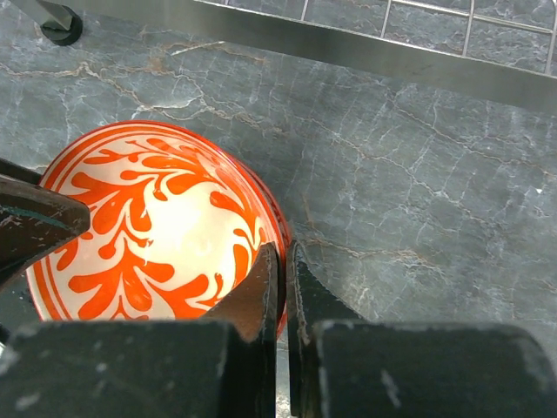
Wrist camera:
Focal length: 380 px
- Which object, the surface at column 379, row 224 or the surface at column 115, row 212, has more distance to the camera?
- The surface at column 379, row 224 is deeper.
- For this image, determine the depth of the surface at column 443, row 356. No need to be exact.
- It's about 32 mm away.
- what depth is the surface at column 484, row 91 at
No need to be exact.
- I'd say 215 mm.
